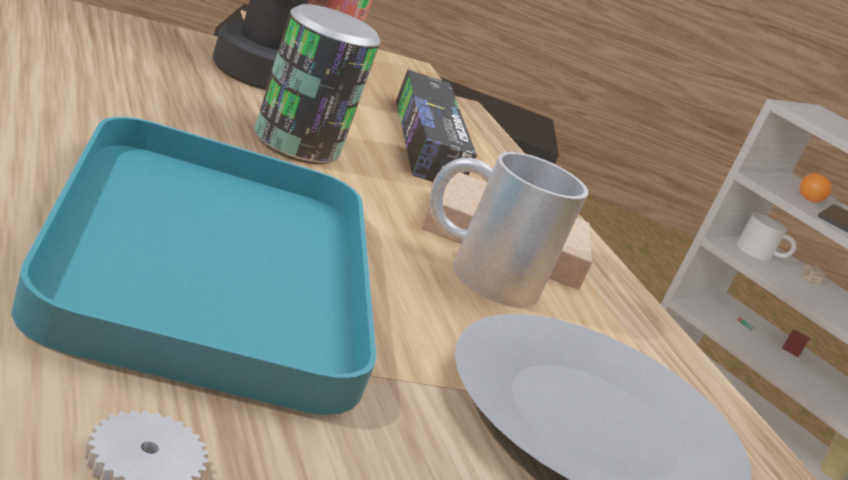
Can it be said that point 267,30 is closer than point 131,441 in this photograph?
No

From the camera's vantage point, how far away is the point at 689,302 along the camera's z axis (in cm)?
241.1

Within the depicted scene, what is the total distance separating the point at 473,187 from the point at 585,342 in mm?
199

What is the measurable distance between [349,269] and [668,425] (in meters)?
0.23

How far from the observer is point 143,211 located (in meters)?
0.67

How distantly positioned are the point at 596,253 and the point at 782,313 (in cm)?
291.9

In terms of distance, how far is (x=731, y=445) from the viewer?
25.52 inches

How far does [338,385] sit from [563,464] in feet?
0.42

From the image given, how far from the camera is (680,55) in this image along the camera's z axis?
12.326 ft

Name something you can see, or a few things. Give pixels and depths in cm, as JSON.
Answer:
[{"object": "gear", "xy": [145, 449], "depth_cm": 47.2}, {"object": "tray", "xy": [205, 269], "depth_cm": 63.4}]

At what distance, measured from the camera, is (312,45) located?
804 mm

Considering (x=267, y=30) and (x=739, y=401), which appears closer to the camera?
(x=739, y=401)

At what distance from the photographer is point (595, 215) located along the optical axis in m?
3.81

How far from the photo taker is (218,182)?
74.9 centimetres

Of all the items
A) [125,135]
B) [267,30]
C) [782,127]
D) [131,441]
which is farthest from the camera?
[782,127]

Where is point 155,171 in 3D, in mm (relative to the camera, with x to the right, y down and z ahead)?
(-185, -47, 728)

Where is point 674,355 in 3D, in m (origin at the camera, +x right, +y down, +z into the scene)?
(0.184, 0.085, 0.773)

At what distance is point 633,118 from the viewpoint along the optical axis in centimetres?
385.8
